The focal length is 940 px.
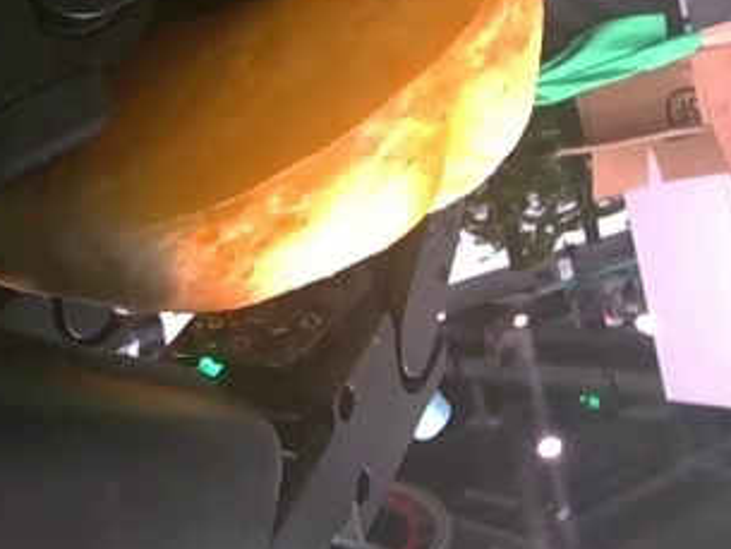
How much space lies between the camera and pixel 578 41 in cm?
118.4

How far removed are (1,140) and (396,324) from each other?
0.217ft

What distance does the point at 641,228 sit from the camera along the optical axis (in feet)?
10.122

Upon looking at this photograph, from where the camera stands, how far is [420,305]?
0.135m

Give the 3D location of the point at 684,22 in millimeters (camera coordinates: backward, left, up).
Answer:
(-1295, -438, 348)

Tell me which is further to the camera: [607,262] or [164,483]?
[607,262]

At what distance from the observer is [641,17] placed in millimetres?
1234

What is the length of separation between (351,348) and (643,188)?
2.837 meters

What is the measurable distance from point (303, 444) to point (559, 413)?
657.1 centimetres

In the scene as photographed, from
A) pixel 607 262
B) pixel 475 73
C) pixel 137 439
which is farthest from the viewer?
pixel 607 262

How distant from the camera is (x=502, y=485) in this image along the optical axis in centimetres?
663.6

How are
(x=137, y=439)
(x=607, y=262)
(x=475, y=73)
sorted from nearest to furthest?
(x=137, y=439), (x=475, y=73), (x=607, y=262)

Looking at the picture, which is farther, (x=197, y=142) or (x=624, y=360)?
(x=624, y=360)

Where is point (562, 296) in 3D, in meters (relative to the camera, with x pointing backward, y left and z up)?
(-6.322, -1.278, -0.128)

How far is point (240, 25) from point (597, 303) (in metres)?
6.296

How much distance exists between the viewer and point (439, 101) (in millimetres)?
97

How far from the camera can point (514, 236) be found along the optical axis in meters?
5.345

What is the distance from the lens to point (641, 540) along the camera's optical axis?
5.352 m

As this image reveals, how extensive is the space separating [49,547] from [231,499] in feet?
0.068

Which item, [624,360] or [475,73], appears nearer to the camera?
[475,73]

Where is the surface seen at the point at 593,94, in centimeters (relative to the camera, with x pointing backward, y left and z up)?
(-259.0, -62.3, 49.7)

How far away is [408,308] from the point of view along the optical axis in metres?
0.131

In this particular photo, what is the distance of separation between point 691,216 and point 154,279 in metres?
3.003
